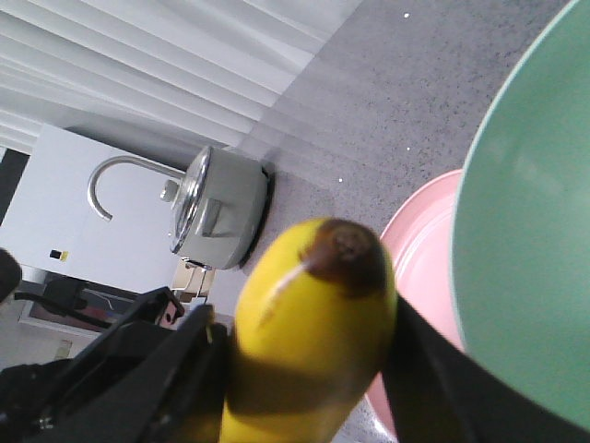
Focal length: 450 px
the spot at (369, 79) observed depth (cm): 64
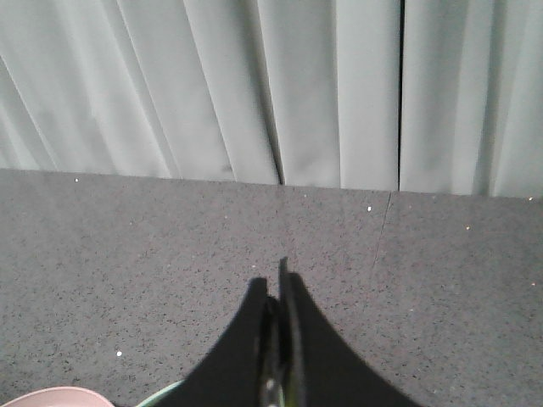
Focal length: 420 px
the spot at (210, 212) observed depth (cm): 69
